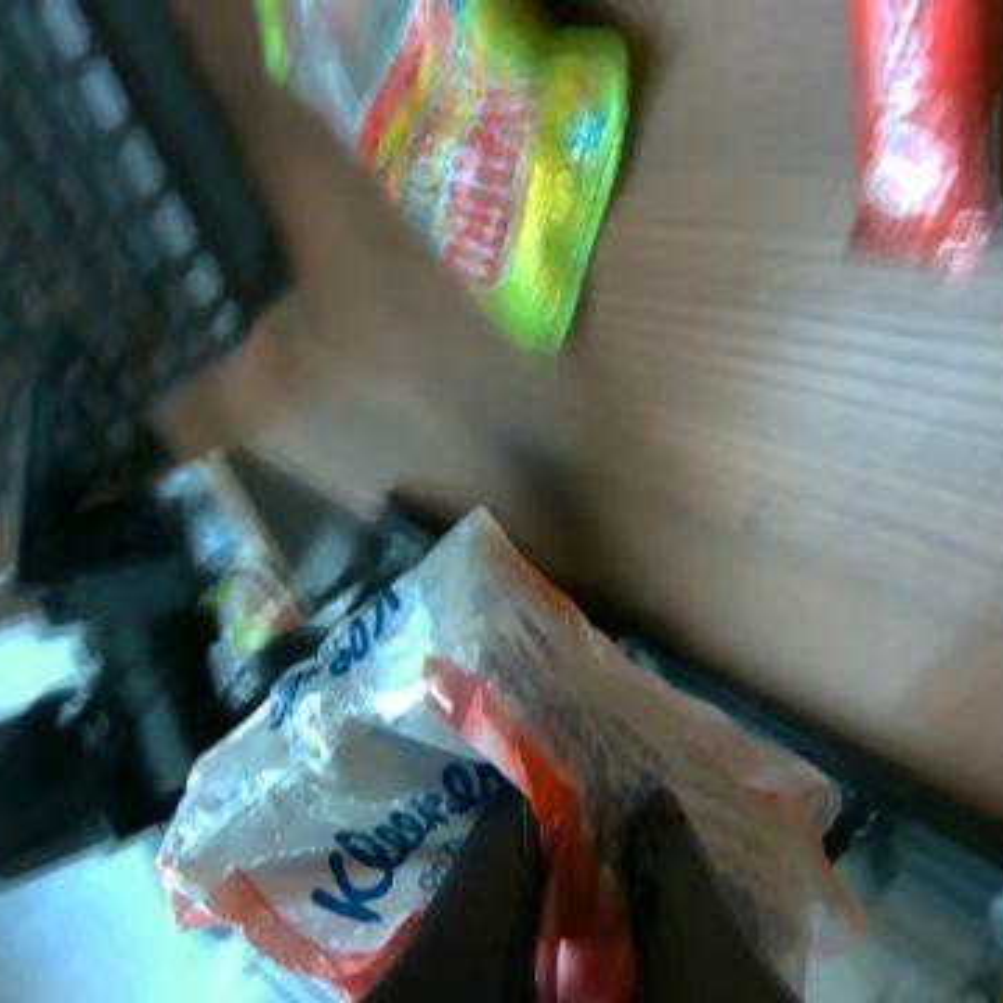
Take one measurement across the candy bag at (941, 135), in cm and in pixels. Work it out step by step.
Actual span ≈ 2.7 cm
Endpoints: (858, 137), (991, 135)
Span in pixels = √((991 − 858)² + (137 − 135)²) = 133 px
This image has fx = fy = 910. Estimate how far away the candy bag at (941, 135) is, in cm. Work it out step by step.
Distance = focal length × actual span / span in pixels = 910 × 2.7 / 133 = 18.5 cm
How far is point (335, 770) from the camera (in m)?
0.100
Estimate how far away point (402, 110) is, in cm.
30.1
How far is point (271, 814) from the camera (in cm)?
10.3
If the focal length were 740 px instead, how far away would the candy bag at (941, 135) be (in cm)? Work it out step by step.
Distance = focal length × actual span / span in pixels = 740 × 2.7 / 133 = 15.0 cm
